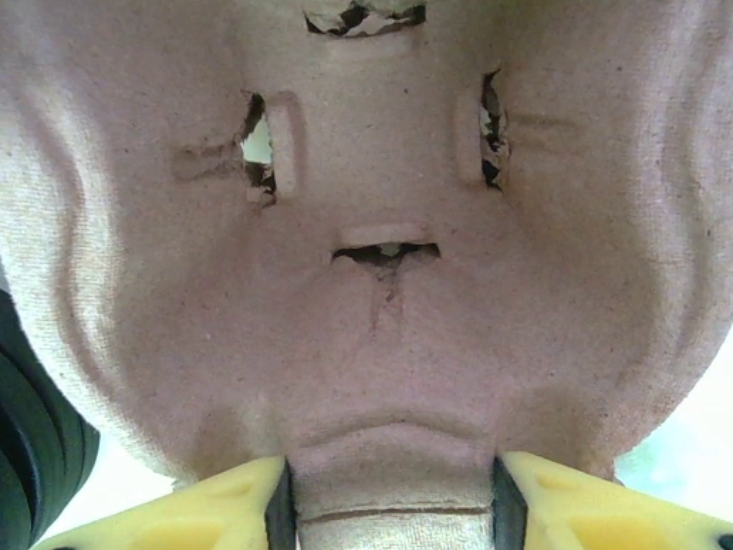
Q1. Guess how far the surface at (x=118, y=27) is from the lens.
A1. 8.0 cm.

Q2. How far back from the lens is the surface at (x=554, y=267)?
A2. 9.8 cm.

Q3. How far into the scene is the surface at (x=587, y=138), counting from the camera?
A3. 8.2 cm.

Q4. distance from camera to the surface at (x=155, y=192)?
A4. 8.6 cm.

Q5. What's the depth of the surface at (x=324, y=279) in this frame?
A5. 11.3 cm.

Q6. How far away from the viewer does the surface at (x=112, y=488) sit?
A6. 17.7 cm.

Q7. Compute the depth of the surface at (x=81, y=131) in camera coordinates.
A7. 7.5 cm.

